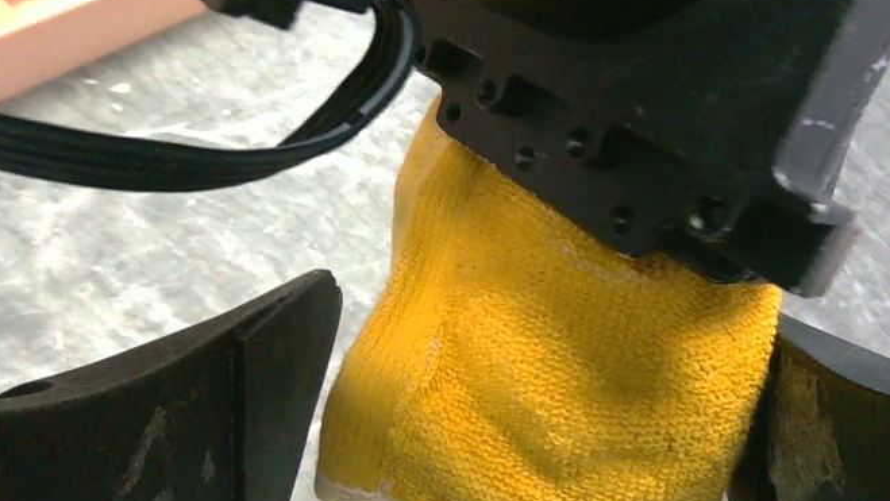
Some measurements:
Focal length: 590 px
lateral correction for the yellow towel located at 548,386 (cm; positive means right): 0.8
